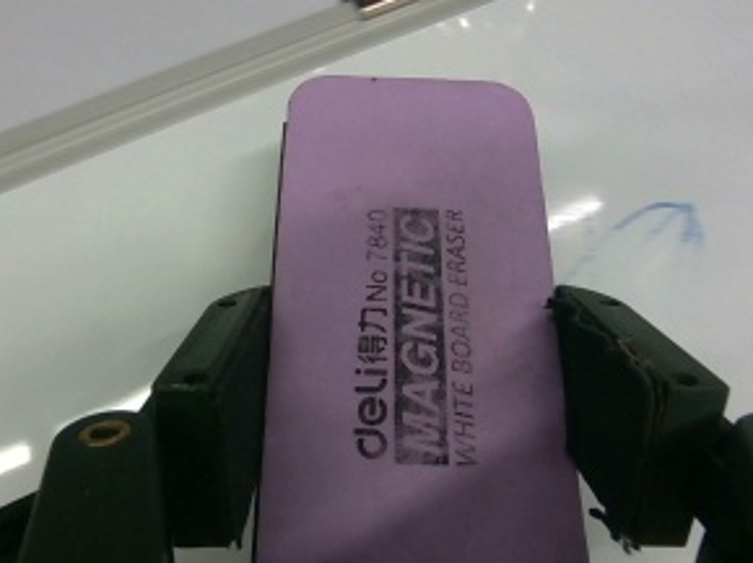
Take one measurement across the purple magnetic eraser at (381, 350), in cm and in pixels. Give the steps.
Actual size ~ 4.4 cm
Opposite edges: (273, 350), (556, 350)
Size in the image = 556 - 273 = 283 px
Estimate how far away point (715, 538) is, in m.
0.063
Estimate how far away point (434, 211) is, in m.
0.095
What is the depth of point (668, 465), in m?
0.067
